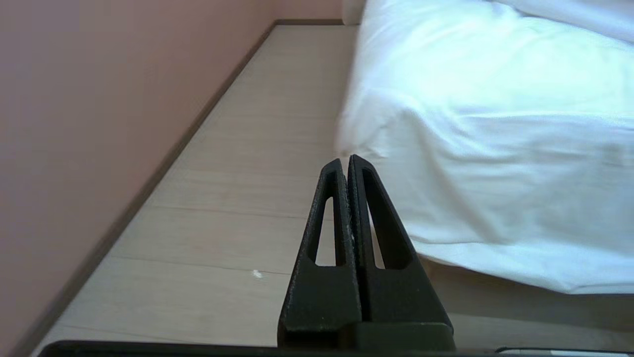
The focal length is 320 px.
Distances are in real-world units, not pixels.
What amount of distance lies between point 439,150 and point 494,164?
2.76 inches

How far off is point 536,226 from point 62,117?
988 mm

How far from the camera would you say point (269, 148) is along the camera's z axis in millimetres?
1236

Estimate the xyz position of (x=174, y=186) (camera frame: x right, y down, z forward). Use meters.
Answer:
(-0.496, 0.011, 1.099)

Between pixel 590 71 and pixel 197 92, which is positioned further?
pixel 197 92

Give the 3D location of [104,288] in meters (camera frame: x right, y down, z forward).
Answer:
(-0.555, 0.272, 0.825)

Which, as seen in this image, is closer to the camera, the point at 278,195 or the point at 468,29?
the point at 468,29

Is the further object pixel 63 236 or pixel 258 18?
pixel 258 18

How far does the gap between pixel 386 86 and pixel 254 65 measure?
5.182 ft

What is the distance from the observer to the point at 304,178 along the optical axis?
3.612 ft

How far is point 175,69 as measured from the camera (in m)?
1.186

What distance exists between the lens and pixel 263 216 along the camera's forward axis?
0.982 meters

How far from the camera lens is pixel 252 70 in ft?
5.854

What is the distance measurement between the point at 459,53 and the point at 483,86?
75mm

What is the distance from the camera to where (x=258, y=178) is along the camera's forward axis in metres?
1.111

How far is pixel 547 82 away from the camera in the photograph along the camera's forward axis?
1.274 ft

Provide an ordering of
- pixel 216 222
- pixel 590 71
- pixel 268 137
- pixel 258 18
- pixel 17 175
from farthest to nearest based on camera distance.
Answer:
pixel 258 18 → pixel 268 137 → pixel 216 222 → pixel 17 175 → pixel 590 71

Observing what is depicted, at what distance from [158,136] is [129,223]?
316mm

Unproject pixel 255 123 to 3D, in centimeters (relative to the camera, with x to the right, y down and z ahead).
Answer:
(-27.0, -25.7, 137.2)

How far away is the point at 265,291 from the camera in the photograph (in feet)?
2.619

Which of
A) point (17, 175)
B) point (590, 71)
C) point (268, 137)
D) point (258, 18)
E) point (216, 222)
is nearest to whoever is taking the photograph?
point (590, 71)

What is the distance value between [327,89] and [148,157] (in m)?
0.879

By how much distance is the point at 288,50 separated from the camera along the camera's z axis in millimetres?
1982
